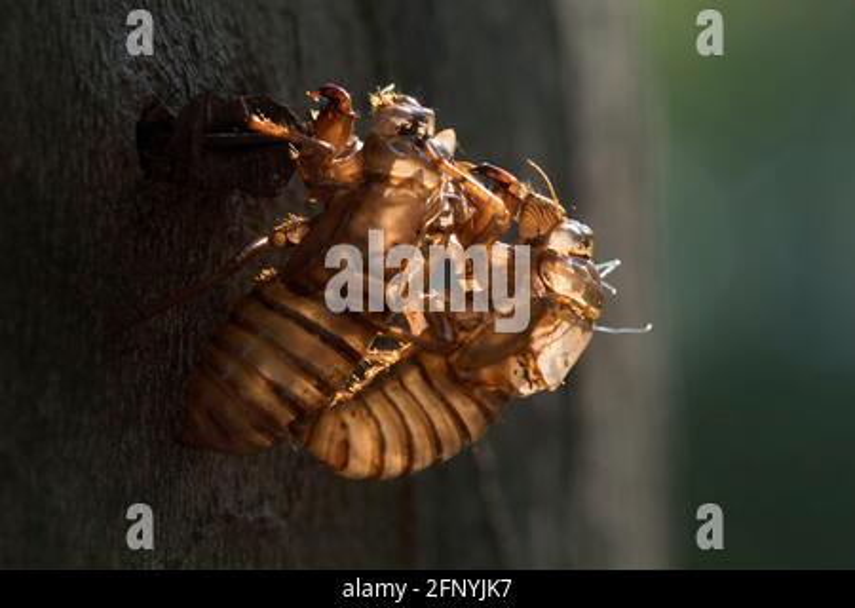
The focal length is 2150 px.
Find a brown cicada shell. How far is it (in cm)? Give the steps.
Position in the image: (342, 352)
Endpoints: (255, 451), (472, 166)
Apparent size = √((472 − 255)² + (451 − 166)²) = 358 px
Physical size ≈ 2.5 cm
Depth = focal length × physical size ÷ apparent size = 2150 × 2.5 ÷ 358 = 15.0 cm
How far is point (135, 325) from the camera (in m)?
0.14
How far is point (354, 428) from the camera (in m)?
0.15
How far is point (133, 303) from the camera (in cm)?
13.6
